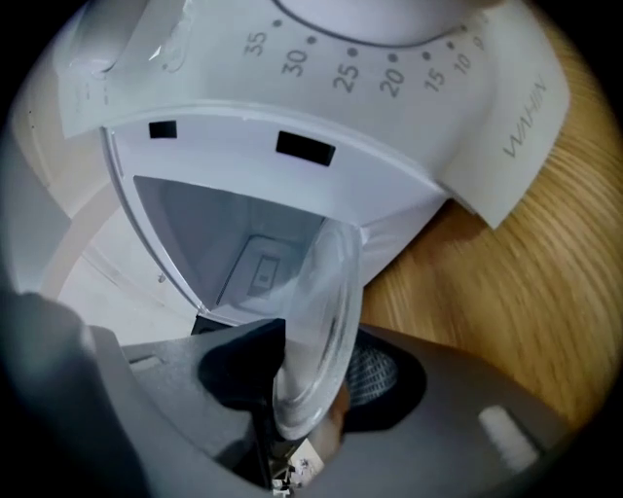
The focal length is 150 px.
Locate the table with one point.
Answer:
[505, 282]

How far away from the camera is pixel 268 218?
0.400 meters

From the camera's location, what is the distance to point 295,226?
0.419 m

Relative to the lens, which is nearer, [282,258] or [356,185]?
[356,185]

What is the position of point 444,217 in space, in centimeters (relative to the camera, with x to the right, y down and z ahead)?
(9.4, -2.3, 8.4)

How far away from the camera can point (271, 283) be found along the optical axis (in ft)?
1.250

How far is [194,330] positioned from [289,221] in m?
0.353

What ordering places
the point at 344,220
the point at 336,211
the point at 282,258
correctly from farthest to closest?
1. the point at 282,258
2. the point at 344,220
3. the point at 336,211

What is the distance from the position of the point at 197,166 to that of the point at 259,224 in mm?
366

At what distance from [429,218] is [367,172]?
5.2 cm

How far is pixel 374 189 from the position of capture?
2.62 inches

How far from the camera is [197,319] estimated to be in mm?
250

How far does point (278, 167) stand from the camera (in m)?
0.062

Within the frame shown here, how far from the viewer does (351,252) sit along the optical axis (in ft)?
0.319

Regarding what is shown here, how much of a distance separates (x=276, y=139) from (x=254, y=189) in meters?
0.028

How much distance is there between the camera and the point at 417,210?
73 millimetres

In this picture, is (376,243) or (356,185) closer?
(356,185)

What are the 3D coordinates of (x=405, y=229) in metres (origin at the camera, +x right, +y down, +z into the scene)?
(0.059, -0.013, 0.084)
